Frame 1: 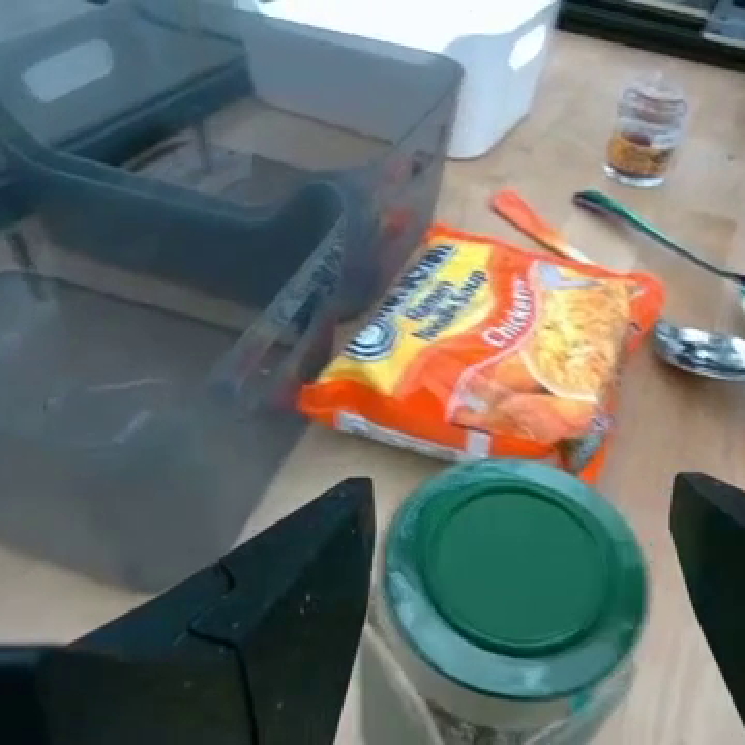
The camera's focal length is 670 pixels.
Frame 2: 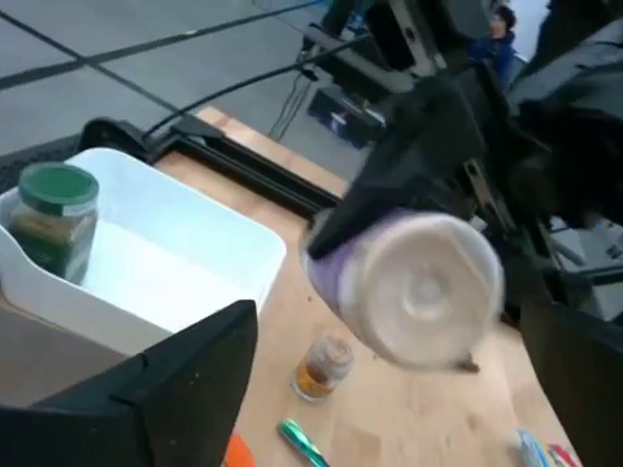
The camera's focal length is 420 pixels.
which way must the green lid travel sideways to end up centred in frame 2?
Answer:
right
